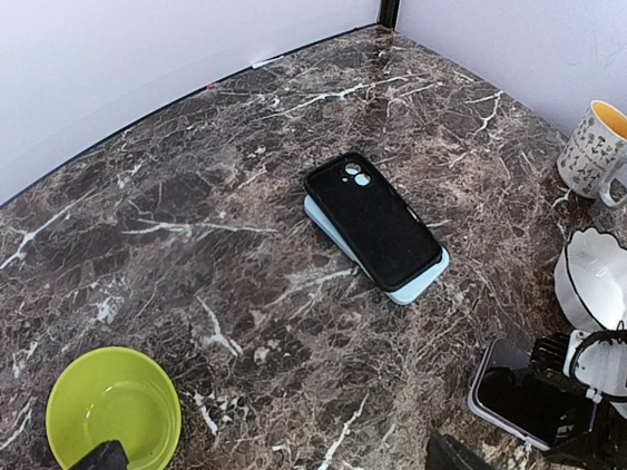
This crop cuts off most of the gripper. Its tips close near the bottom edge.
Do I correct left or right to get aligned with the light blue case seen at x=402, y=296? right
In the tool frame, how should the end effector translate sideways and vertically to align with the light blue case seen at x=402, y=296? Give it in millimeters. right 120 mm / down 79 mm
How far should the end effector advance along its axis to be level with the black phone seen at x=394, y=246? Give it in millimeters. 264 mm
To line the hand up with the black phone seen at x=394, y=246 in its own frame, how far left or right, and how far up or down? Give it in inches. right 4.6 in / down 1.6 in
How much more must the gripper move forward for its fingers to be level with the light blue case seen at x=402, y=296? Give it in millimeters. 234 mm
